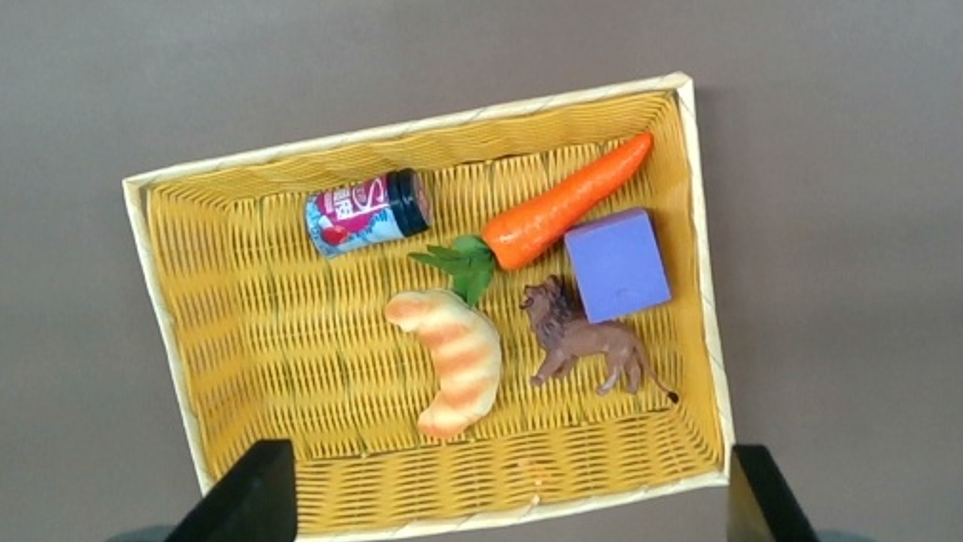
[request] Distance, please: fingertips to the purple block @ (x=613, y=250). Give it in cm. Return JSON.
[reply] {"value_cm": 34.1}
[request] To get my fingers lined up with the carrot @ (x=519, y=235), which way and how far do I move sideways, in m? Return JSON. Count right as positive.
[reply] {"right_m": -0.021}
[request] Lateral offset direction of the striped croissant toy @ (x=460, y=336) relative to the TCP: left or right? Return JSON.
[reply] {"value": "left"}
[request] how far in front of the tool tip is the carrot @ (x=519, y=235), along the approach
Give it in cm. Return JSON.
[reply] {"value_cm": 35.8}
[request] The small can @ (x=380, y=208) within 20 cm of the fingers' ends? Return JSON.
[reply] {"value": false}
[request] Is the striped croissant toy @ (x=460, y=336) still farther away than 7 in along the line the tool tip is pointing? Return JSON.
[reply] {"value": true}
